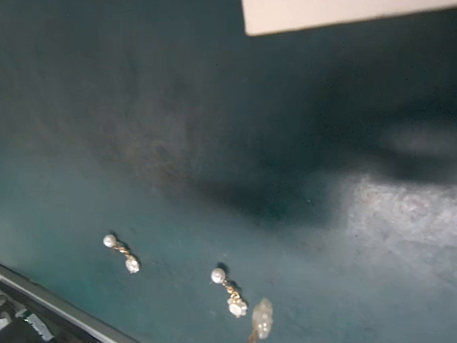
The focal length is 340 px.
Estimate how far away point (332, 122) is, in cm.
12.3
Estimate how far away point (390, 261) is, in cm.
13.3
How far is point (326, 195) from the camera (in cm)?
13.6
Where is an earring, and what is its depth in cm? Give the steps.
Location: (110, 240)
Edges: (105, 235), (138, 270)
Size in pixels = √((138 - 105)² + (270 - 235)²) = 48 px
True size ≈ 3.2 cm
Distance = focal length · true size / size in pixels = 340 · 3.2 / 48 = 22.7 cm
